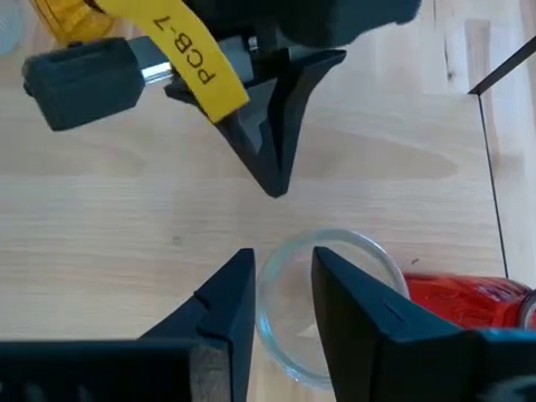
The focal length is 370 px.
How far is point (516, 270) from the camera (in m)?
0.298
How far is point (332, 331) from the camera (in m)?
0.085
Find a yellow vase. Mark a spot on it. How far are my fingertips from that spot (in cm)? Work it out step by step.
Where the fingertips would meet: at (285, 264), depth ≈ 10.9 cm
Yellow vase: at (76, 22), depth ≈ 32.6 cm
Ahead = object depth − fingertip depth = 32.6 − 10.9 = 21.7 cm
Right of the fingertips ≈ -16.7 cm
Down from the fingertips ≈ -18.0 cm
Total distance = √(ahead² + right² + down²) = √(21.7² + (-16.7)² + (-18.0)²) = 32.8 cm
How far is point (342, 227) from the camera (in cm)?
25.9
